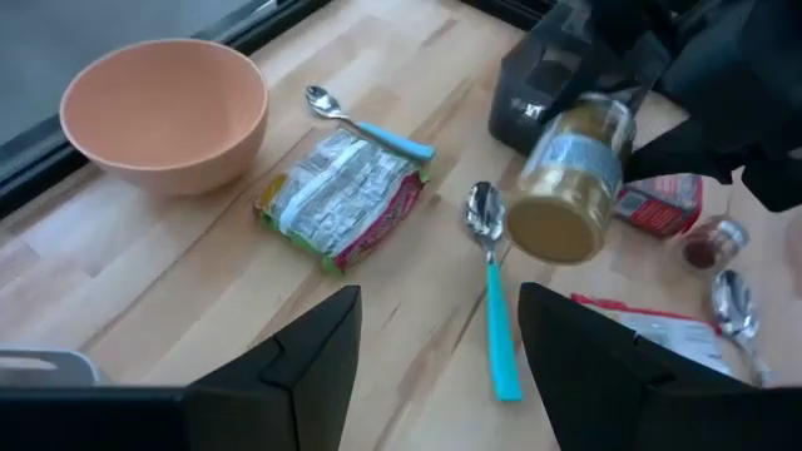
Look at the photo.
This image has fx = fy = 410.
Prompt: What translation, sideways and vertical only, points the jaws at the teal-handled metal spoon at <491, 301>? Use a full sentence.
Response: The sideways and vertical offset from the gripper's axis to the teal-handled metal spoon at <491, 301> is 0.060 m to the right and 0.113 m down.

Prompt: How deep is the teal-handled metal spoon at <491, 301> relative to the fingertips, in the gripper's pointing direction? Use a full sentence.
Response: Along where the gripper points, the separation between its tips and the teal-handled metal spoon at <491, 301> is 0.195 m.

